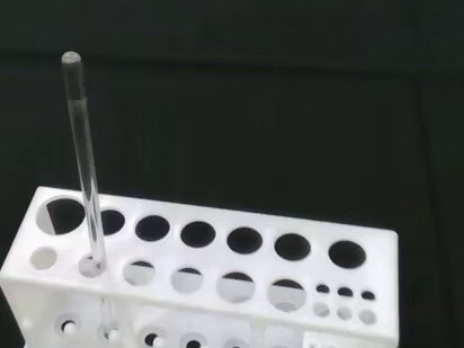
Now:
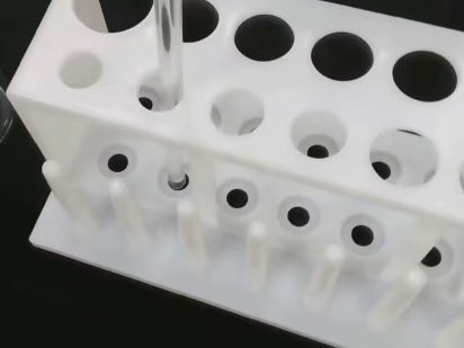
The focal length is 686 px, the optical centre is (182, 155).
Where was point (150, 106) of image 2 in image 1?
[87, 276]
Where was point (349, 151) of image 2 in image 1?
[206, 286]
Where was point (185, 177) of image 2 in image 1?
[115, 329]
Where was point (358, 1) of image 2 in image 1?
[220, 203]
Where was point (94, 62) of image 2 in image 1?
[51, 253]
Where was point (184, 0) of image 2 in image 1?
[103, 211]
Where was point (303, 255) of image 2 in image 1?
out of view
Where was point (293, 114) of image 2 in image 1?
[172, 269]
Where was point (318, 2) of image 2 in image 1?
[182, 205]
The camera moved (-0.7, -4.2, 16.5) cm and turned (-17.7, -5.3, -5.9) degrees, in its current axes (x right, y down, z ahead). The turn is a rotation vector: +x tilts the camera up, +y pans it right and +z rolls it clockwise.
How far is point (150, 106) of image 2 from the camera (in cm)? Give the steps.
In image 1: (87, 276)
Lens distortion: small
With the camera's turn undone = (87, 276) rotated by (17.7, 5.3, 5.9) degrees = (151, 55)
Disparity in y = 55 − 106 = -51 px
Pixels from centre = 55 − 155 = -100 px
Depth = (focal length × move down − pixels from centre × move ahead) / disparity = (686 × (-4.2) − (-100) × 16.5) / (-51) = (-2881.2 − (-1650)) / (-51) = -1231.2 / (-51) = 24.1 cm
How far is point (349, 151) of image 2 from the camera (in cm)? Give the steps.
In image 1: (206, 286)
Lens distortion: small
With the camera's turn undone = (206, 286) rotated by (17.7, 5.3, 5.9) degrees = (267, 78)
Disparity in x = 267 − 349 = -82 px
Pixels from centre = 267 − 182 = 85 px
Depth = (focal length × move right − pixels from centre × move ahead) / disparity = (686 × (-0.7) − 85 × 16.5) / (-82) = (-480.2 − 1402.5) / (-82) = -1882.7 / (-82) = 23.0 cm
